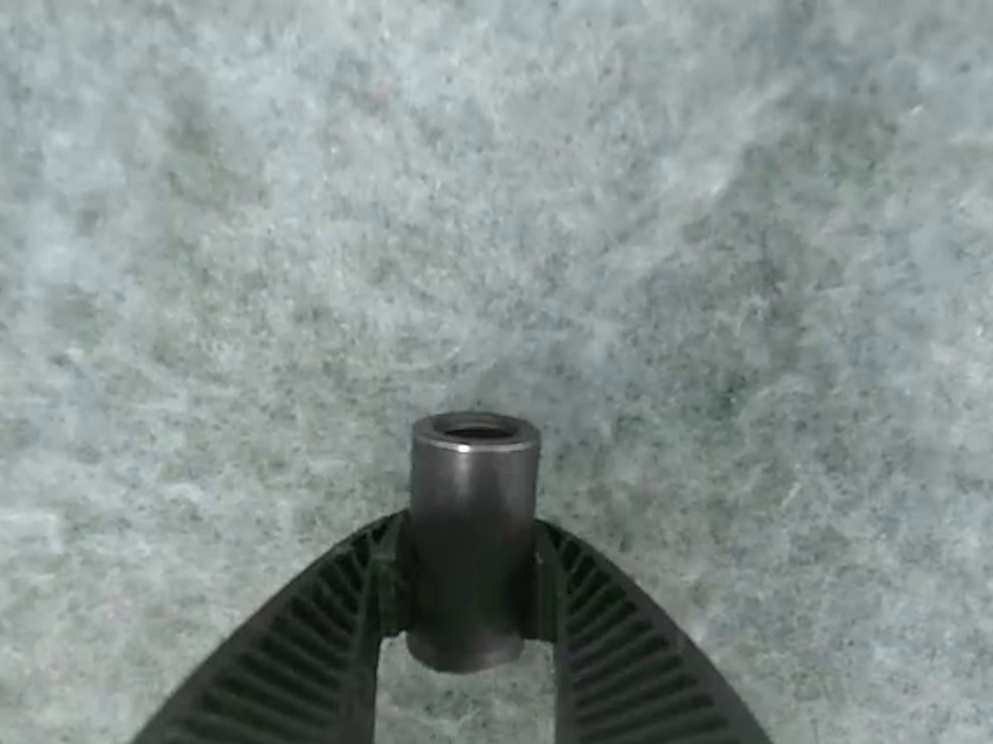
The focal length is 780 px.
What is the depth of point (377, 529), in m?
0.122
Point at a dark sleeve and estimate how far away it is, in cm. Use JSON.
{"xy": [472, 520], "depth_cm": 11.2}
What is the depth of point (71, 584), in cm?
12.6
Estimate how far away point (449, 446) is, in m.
0.110
